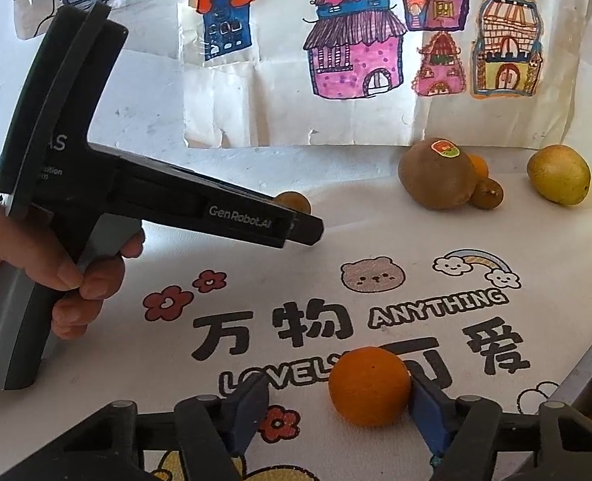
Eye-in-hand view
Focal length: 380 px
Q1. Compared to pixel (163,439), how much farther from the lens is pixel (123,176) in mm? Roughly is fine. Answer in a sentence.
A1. It's 55 millimeters farther away.

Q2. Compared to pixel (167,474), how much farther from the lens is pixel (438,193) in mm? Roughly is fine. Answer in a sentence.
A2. It's 142 millimeters farther away.

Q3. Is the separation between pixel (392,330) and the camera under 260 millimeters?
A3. yes

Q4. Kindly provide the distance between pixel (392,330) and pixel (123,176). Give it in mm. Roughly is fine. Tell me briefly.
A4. ~146 millimeters

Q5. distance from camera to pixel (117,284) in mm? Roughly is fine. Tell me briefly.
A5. Depth: 172 millimeters.

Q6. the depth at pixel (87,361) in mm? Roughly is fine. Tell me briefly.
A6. 183 millimeters or so.

